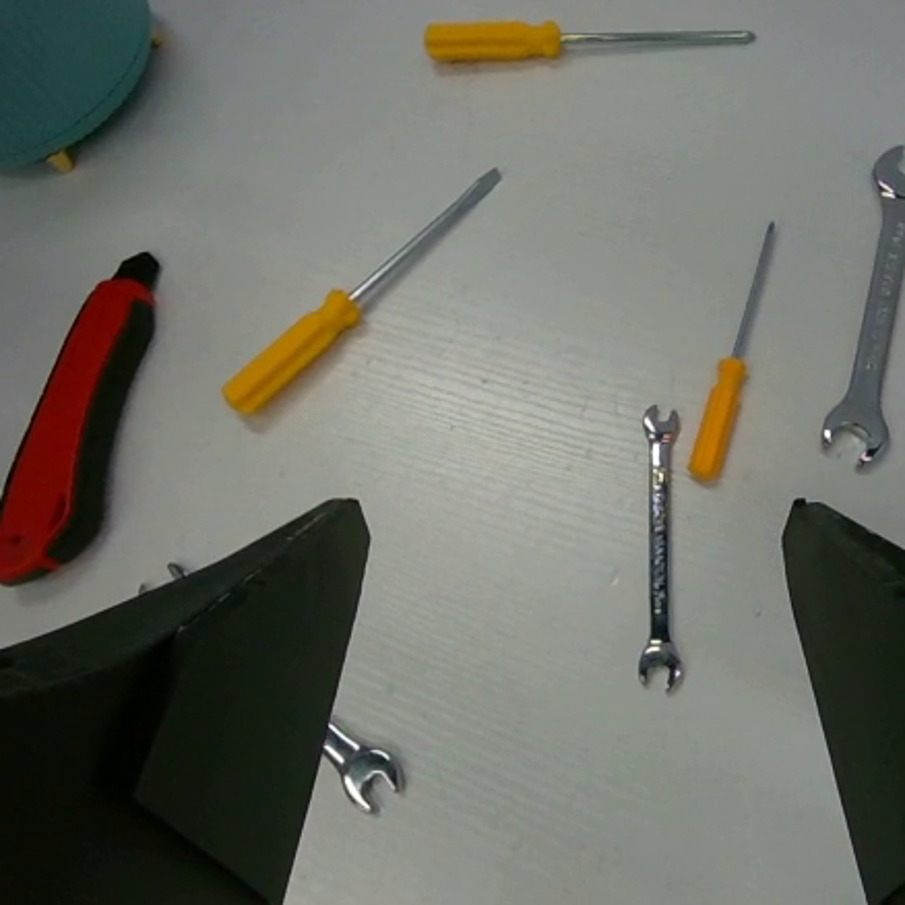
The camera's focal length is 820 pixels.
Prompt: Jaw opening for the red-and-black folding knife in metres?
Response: ~0.034m

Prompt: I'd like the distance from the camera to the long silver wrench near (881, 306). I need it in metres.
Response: ~0.330m

